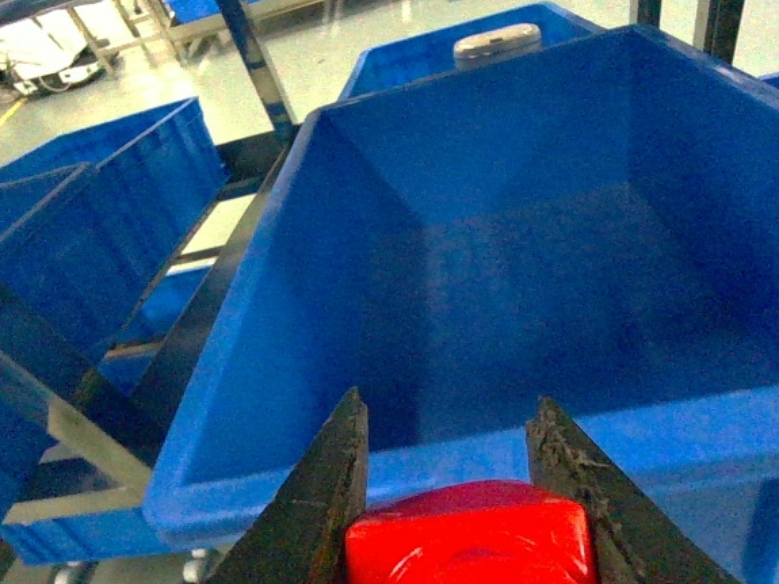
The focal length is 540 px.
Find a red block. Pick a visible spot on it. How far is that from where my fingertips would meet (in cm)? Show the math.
Where the fingertips would meet: pixel (445, 408), depth: about 10.1 cm
Red block: pixel (469, 546), depth: about 6.8 cm
Forward = object depth - fingertip depth = 6.8 - 10.1 = -3.3 cm
Right of the fingertips: about 0.0 cm
Down from the fingertips: about 1.0 cm
Distance = sqrt(forward^2 + right^2 + down^2) = sqrt((-3.3)^2 + 0.0^2 + 1.0^2) = 3.4 cm
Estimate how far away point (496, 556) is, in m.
0.067
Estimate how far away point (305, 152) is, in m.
0.495
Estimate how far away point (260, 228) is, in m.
0.376
